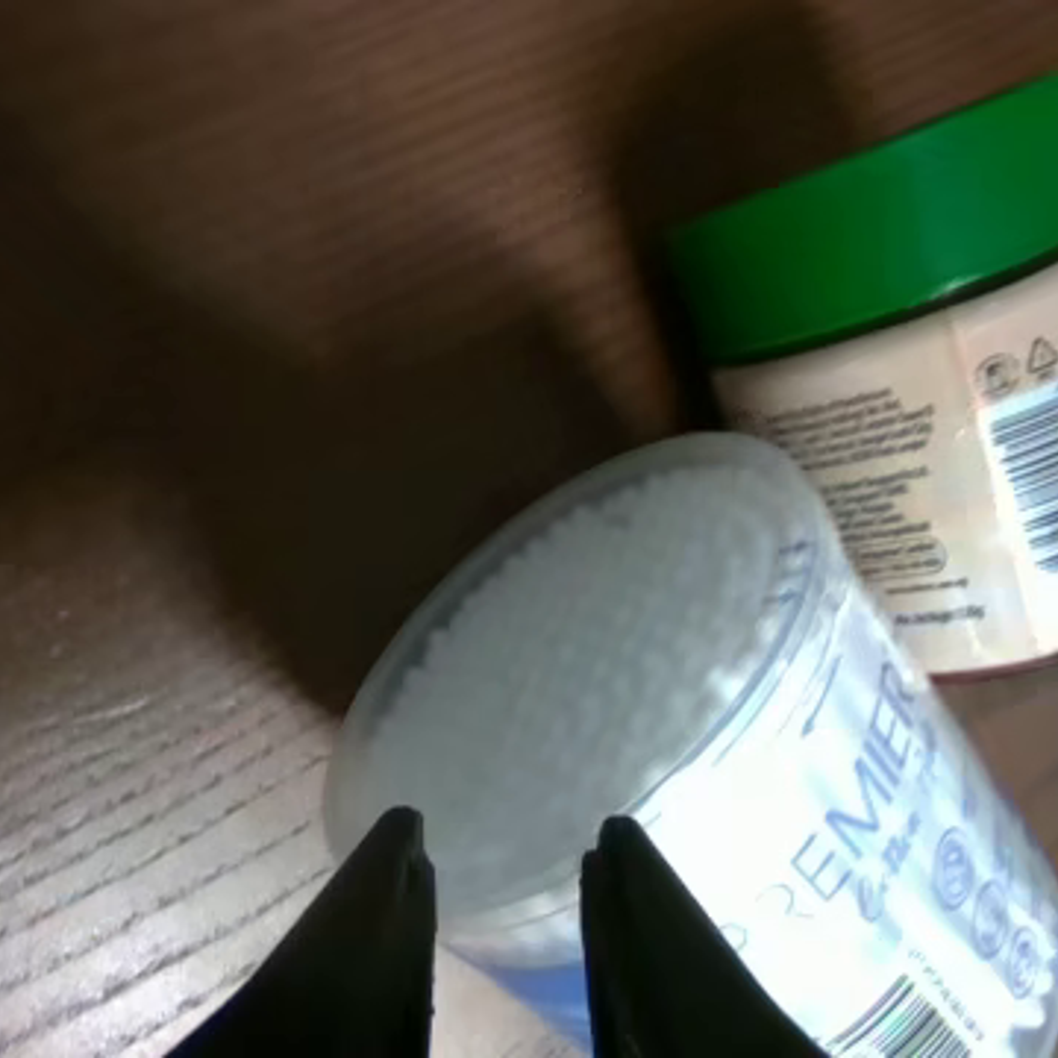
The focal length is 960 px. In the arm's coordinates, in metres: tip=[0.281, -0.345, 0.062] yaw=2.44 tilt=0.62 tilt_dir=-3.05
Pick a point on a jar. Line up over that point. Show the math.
Jar: at (912, 292)
Going straight down, the gripper lands at: (325, 734)
Gap right in the picture ≈ 0.069 m
Gap up in the picture ≈ 0.067 m
Picture right, in the arm's axes = (cos(yaw), sin(yaw)) = (cos(2.44), sin(2.44)) = (-0.764, 0.645)
Picture up, in the arm's axes = (-sin(yaw), cos(yaw)) = (-0.645, -0.764)
Move = gap right × picture right + gap up × picture up = 0.069 × (-0.764, 0.645) + 0.067 × (-0.645, -0.764) = (-0.096, -0.007) m
Goal = tip + move = (0.281, -0.345) + (-0.096, -0.007) = (0.185, -0.352) m
Distance to move = √((-0.096)² + (-0.007)²) = 0.096 m
Lined up already (within 0.02 m)? 0.096 ≥ 0.02, so no
